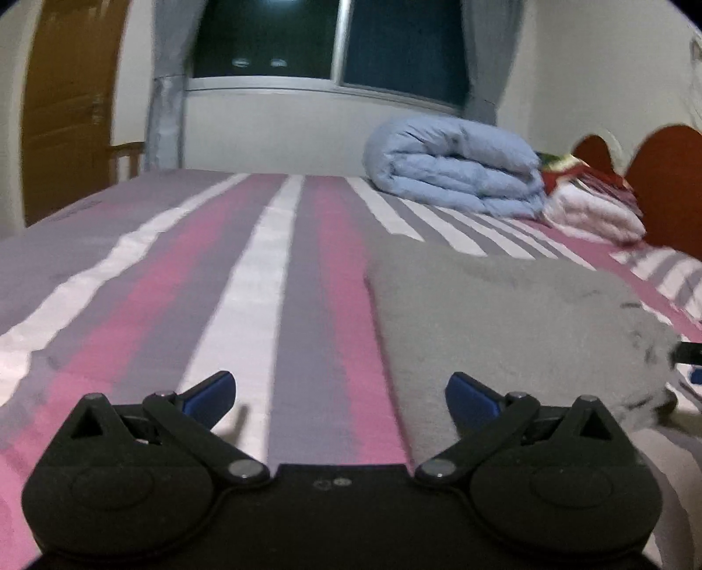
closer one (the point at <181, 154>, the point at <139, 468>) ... the point at <139, 468>
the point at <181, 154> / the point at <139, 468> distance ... 176.9 centimetres
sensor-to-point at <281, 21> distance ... 129.3 centimetres
